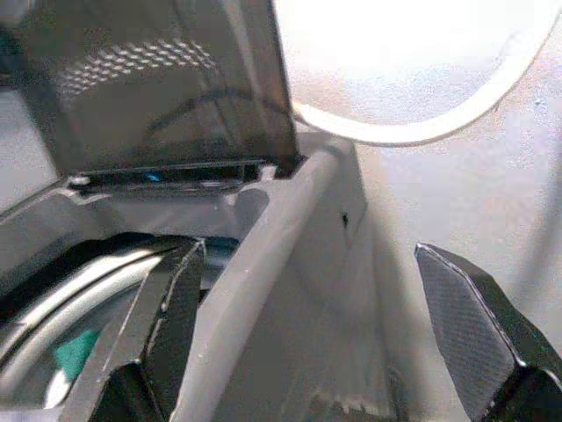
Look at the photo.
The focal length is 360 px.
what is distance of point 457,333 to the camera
8.7 cm
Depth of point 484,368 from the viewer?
7.6 cm
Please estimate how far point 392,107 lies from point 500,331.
44.1 cm
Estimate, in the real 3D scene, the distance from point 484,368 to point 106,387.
7.6 cm
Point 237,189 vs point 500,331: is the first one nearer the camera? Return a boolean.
false
